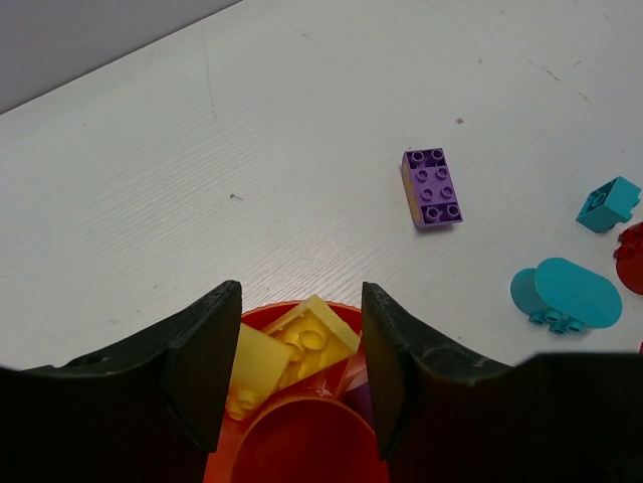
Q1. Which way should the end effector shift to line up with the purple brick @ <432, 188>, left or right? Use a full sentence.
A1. To center on the purple brick @ <432, 188>, the arm must translate right.

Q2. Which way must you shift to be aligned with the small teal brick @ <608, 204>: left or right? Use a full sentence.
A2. From the hand's current position, the small teal brick @ <608, 204> is to the right.

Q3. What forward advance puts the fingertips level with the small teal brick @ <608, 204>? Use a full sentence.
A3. The small teal brick @ <608, 204> lies ahead of the gripper tips, along the gripper axis, by 13.0 cm.

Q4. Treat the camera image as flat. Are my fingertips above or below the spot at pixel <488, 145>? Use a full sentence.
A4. In the camera image, the fingertips are below the spot at pixel <488, 145>.

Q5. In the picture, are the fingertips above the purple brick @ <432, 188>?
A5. No.

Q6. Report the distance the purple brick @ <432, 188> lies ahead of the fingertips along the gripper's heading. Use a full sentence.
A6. Projected onto the approach axis, the distance from the fingertips to the purple brick @ <432, 188> comes to 14.4 cm.

